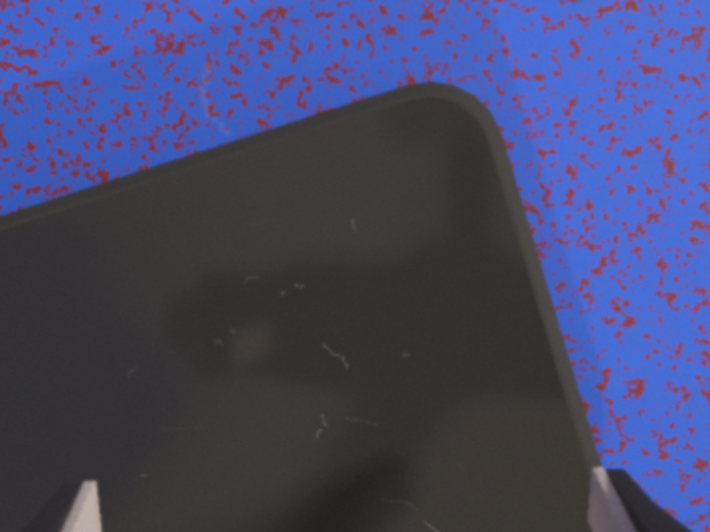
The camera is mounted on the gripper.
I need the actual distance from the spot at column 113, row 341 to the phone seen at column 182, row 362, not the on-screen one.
~0.4 inches
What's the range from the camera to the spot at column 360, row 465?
~5.0 inches
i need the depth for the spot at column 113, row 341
~5.0 inches
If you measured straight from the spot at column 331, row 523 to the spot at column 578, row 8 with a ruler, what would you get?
~3.0 inches
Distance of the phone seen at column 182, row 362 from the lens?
~5.0 inches
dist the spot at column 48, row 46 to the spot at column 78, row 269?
~1.3 inches
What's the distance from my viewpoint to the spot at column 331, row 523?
~5.0 inches
